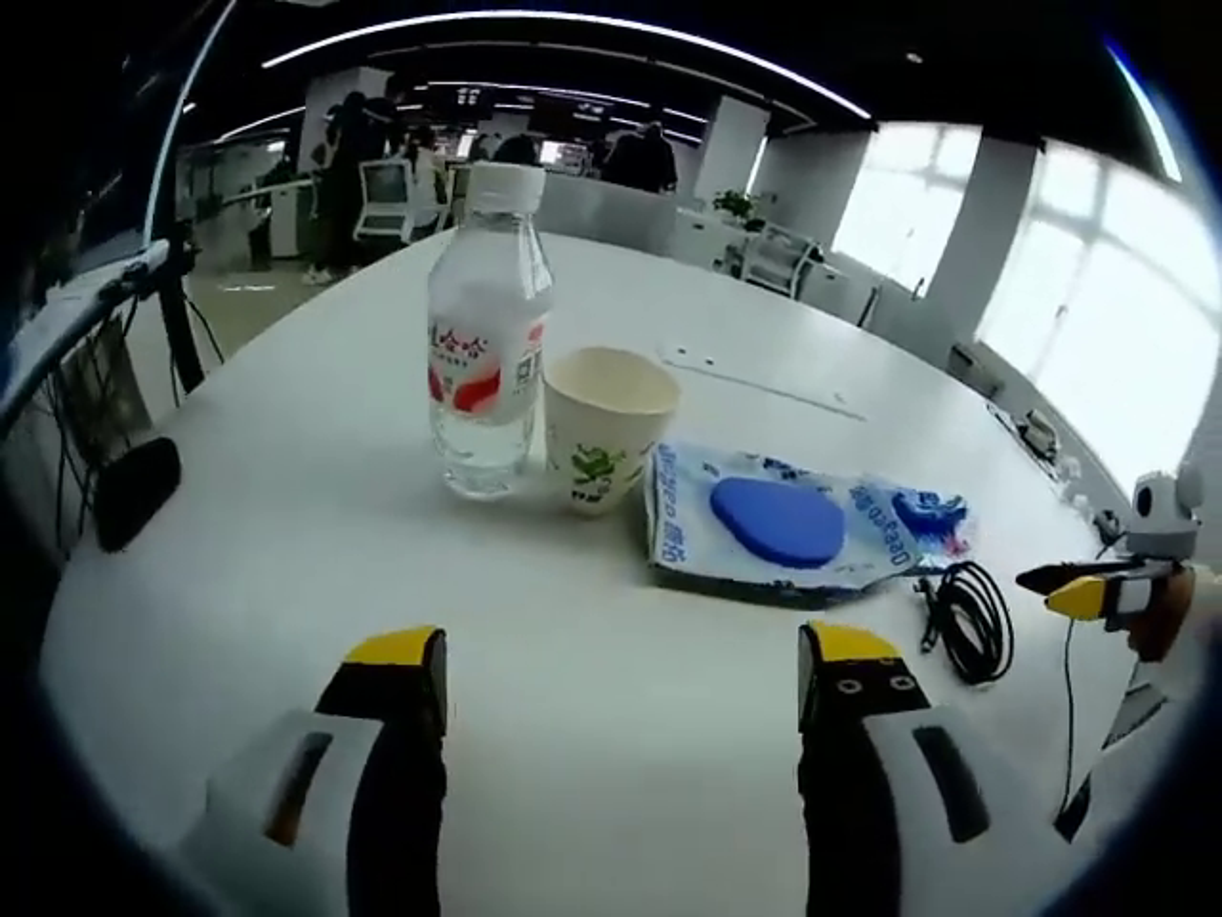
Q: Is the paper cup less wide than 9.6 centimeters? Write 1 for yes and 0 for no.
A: 1
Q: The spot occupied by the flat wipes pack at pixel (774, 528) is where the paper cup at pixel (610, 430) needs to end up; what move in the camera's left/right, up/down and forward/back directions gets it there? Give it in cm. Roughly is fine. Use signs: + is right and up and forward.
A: (10, -6, 5)
